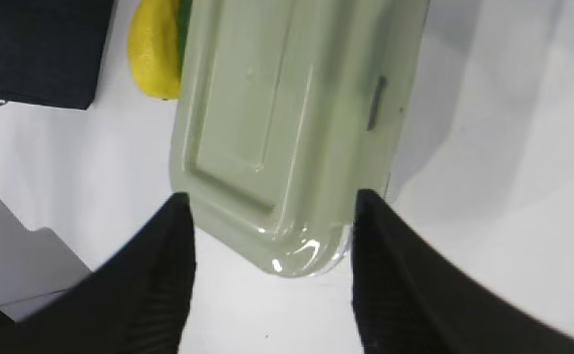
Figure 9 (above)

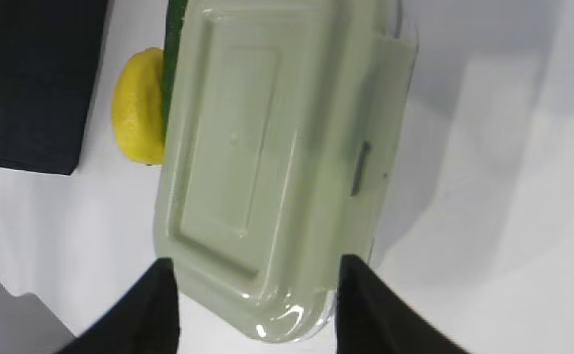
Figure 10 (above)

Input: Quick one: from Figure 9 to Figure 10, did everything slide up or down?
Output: down
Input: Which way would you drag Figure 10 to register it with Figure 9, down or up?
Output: up
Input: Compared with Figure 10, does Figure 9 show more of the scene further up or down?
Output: down
